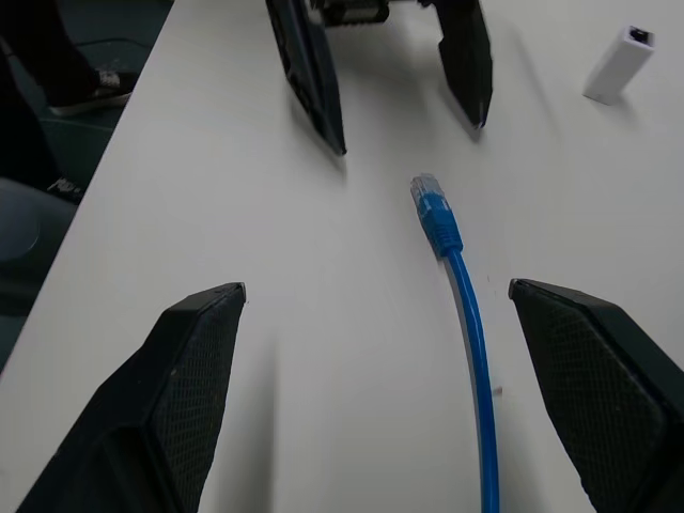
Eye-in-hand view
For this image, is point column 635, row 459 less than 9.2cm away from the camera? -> Yes
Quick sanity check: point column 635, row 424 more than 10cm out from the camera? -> No
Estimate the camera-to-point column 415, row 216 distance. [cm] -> 19.0cm
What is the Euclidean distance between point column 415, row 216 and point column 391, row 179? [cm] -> 2.3cm
